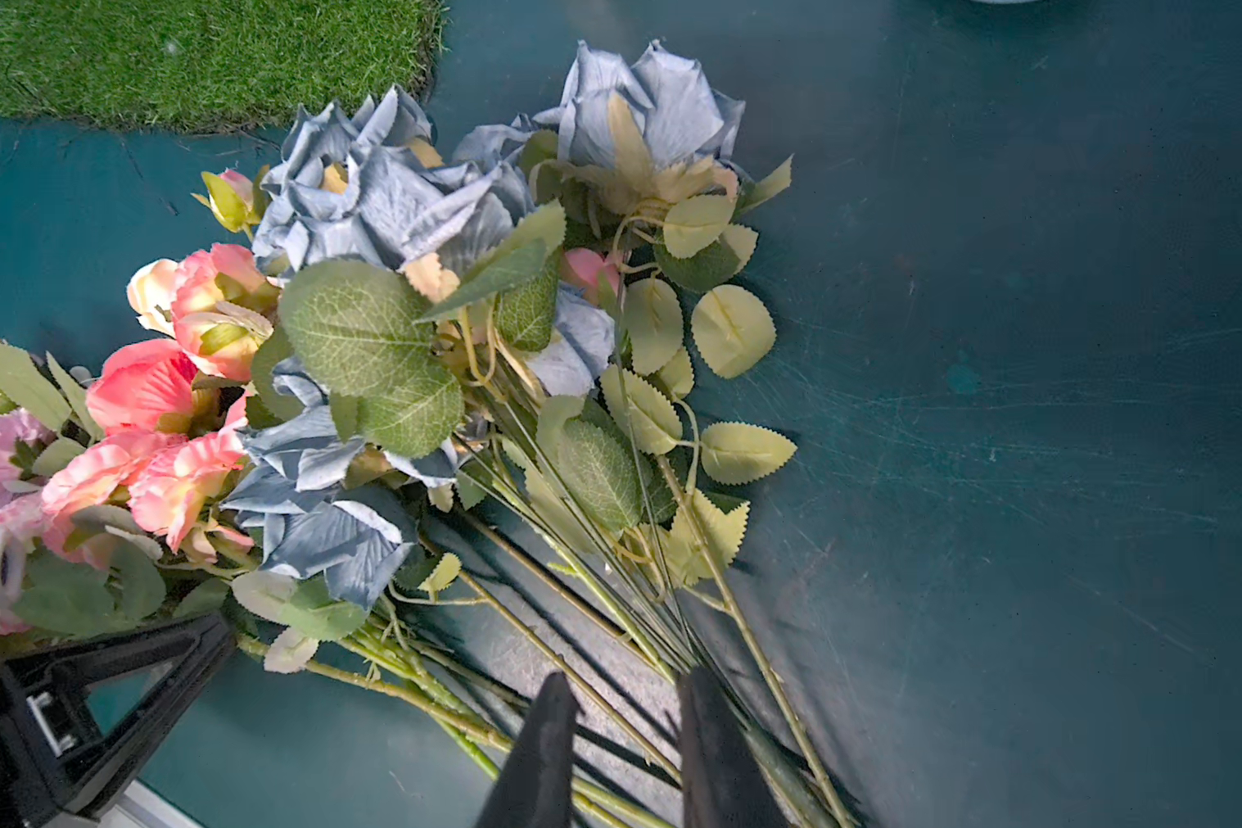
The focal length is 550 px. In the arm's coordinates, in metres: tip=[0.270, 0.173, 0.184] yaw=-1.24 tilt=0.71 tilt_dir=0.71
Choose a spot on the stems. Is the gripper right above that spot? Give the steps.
Stems: pixel (681, 632)
Going straight down, the gripper lands at: (723, 592)
Error right in the picture ≈ -0.020 m
Error up in the picture ≈ -0.018 m
Picture right, in the arm's axes = (cos(yaw), sin(yaw)) = (cos(-1.24), sin(-1.24)) = (0.325, -0.946)
Picture up, in the arm's axes = (-sin(yaw), cos(yaw)) = (0.946, 0.325)
Move = error right × picture right + error up × picture up = -0.020 × (0.325, -0.946) + (-0.018) × (0.946, 0.325) = (-0.024, 0.013) m
Target = tip + move = (0.270, 0.173) + (-0.024, 0.013) = (0.246, 0.186) m
Distance to move = √((-0.024)² + 0.013²) = 0.027 m
Lined up (within 0.02 m)? 0.027 ≥ 0.02, so no
